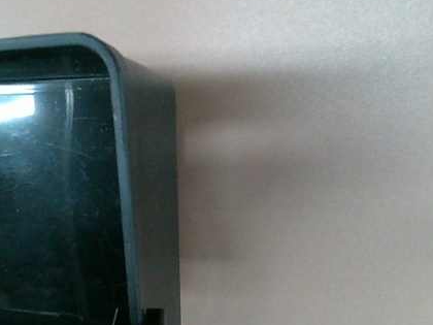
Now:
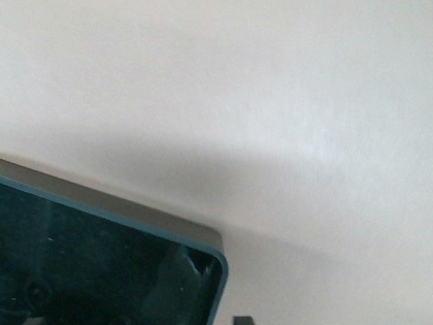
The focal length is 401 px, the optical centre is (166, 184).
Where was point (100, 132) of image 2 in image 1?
[26, 18]
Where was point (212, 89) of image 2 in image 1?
out of view
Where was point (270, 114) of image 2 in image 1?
out of view
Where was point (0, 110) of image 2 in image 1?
out of view
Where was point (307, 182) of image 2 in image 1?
out of view
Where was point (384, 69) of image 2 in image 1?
out of view
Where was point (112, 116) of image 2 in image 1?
out of view
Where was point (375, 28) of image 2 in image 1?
out of view
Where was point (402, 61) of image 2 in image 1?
out of view
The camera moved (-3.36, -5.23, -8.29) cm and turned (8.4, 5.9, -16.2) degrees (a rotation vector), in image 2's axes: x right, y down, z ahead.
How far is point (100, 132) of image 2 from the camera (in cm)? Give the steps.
In image 1: (26, 18)
Lens distortion: small
With the camera's turn undone = (26, 18) rotated by (-8.4, -5.9, 16.2) degrees = (31, 41)
Parallax in y = 41 - 132 = -91 px
Pixels from centre = 41 - 184 = -143 px
Depth = (focal length * move down - pixels from centre * move ahead) / parallax = (401 * (-5.23) - (-143) * (-8.29)) / (-91) = (-2097.23 - 1185.47) / (-91) = -3282.7 / (-91) = 36.1 cm
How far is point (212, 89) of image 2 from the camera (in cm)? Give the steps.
In image 1: out of view, so can't triangulate
Estimated depth ~ 33.2 cm
